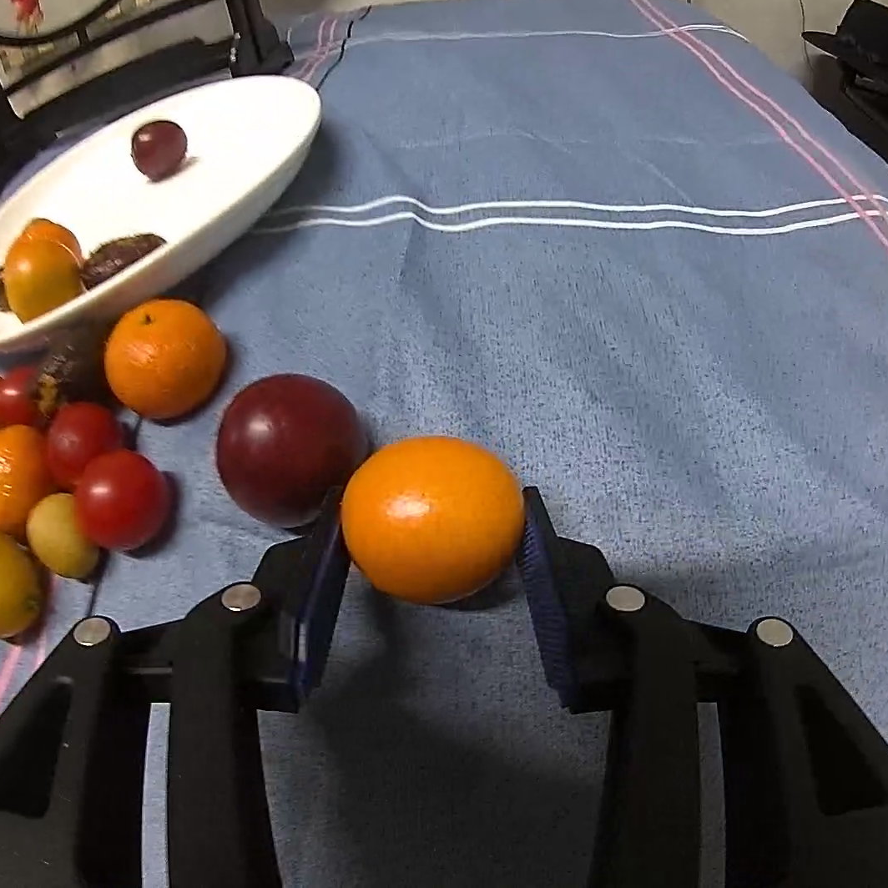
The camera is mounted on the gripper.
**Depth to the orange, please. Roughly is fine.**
10 centimeters

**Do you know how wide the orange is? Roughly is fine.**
4 centimeters

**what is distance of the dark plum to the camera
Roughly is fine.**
11 centimeters

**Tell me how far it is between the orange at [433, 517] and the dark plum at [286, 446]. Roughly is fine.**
4 centimeters

